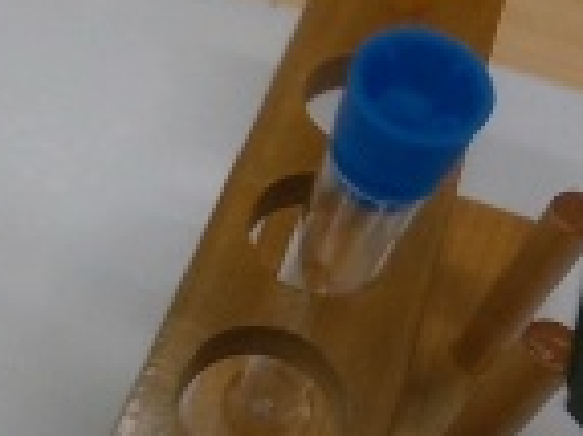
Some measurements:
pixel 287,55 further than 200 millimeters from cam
no
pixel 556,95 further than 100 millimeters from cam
yes
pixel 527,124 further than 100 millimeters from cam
yes
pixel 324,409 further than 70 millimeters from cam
yes
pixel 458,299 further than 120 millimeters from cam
yes
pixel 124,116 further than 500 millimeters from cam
no
